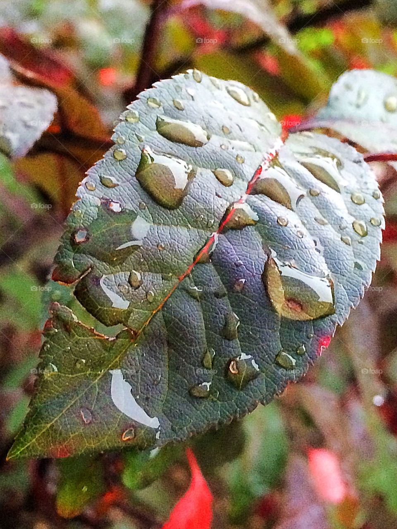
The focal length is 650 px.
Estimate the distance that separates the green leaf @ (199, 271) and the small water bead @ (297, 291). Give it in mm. 12
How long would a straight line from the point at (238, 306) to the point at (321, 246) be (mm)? 13
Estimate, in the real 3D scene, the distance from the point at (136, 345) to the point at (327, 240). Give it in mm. 27
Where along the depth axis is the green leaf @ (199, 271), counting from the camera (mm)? 75
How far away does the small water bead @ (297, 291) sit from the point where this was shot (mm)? 77
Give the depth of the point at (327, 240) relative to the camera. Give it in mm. 80
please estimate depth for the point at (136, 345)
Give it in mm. 72
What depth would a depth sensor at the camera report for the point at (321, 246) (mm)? 80
